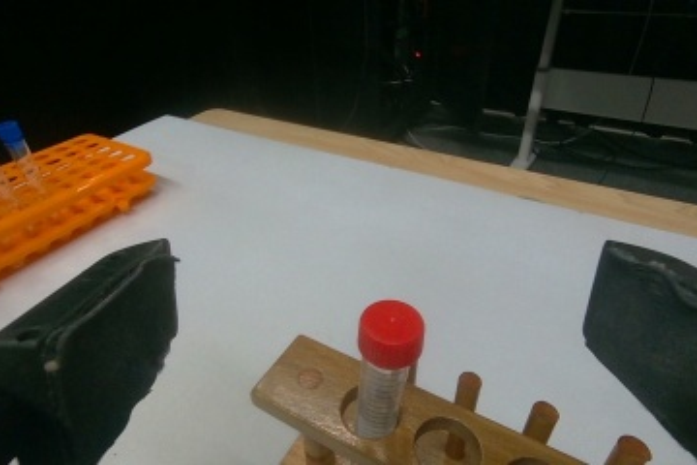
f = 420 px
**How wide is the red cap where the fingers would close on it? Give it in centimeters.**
2.0 cm

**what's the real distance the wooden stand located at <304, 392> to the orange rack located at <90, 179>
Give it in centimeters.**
35.0 cm

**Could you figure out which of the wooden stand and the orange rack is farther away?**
the orange rack

